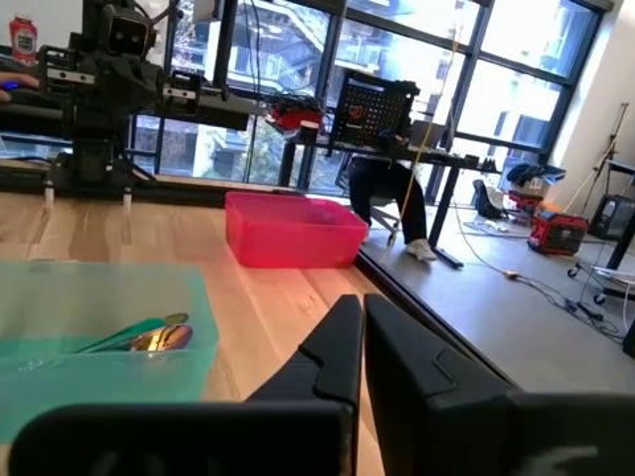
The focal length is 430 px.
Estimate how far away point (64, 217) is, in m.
0.581
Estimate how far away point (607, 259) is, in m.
3.926
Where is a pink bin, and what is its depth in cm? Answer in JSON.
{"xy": [289, 232], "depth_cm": 55.9}
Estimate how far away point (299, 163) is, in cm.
379.9
